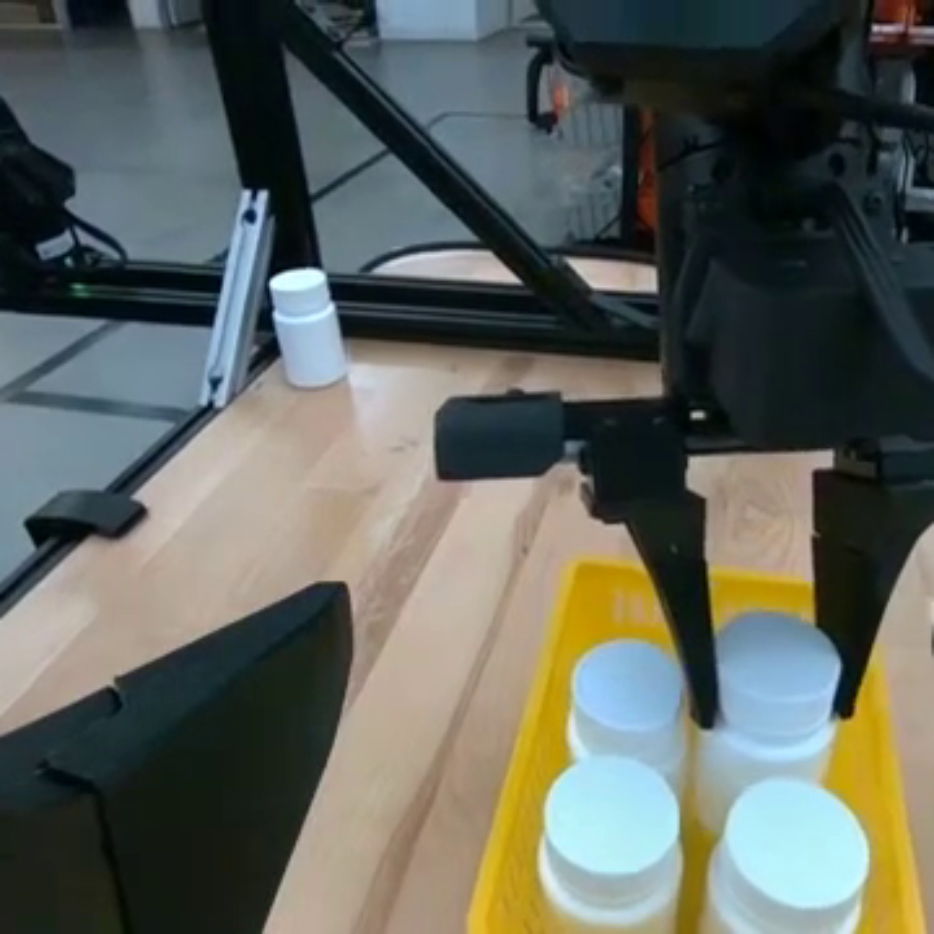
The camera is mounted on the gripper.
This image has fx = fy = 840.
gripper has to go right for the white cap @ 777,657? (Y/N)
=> Y
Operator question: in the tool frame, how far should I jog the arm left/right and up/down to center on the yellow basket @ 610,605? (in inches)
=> Move 0.4 inches to the right and 4.2 inches down.
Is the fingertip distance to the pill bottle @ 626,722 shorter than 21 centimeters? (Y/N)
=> Y
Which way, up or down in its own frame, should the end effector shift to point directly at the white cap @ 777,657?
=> In the gripper frame, pointing straight at the white cap @ 777,657 requires the gripper to move down.
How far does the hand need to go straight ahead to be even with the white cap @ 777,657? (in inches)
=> About 4.2 inches along the axis.
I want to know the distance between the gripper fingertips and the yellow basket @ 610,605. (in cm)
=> roughly 21.6 centimeters
